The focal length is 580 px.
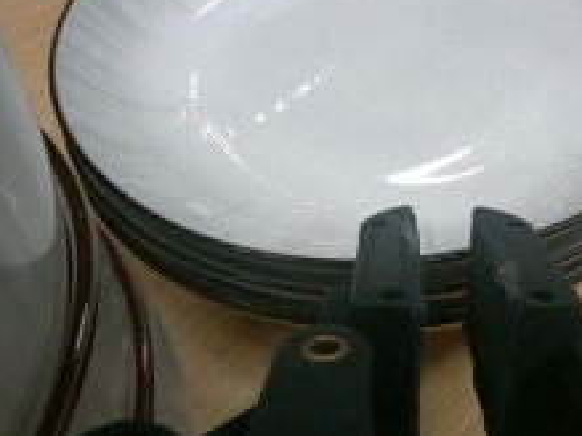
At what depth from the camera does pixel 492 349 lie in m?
0.081

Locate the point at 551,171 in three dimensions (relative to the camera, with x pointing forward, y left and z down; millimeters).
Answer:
(157, -75, -14)

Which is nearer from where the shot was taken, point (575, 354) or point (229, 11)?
point (575, 354)

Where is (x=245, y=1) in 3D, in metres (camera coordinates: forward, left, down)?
(0.220, 0.015, -0.079)

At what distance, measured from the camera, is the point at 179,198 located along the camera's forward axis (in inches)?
6.43

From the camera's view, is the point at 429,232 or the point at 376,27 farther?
the point at 376,27

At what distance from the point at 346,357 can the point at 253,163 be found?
0.389ft

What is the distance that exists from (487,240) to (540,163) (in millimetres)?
85

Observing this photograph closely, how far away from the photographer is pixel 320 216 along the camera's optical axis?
0.164 m

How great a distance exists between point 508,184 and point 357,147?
0.048 m

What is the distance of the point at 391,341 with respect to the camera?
76 mm

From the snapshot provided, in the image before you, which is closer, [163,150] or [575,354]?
[575,354]

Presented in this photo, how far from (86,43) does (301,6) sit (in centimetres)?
7.8

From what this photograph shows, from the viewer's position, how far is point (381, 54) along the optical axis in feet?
0.665

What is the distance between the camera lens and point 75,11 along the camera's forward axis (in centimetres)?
18.1

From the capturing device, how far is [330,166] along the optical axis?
0.176m

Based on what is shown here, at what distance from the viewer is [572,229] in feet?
0.307
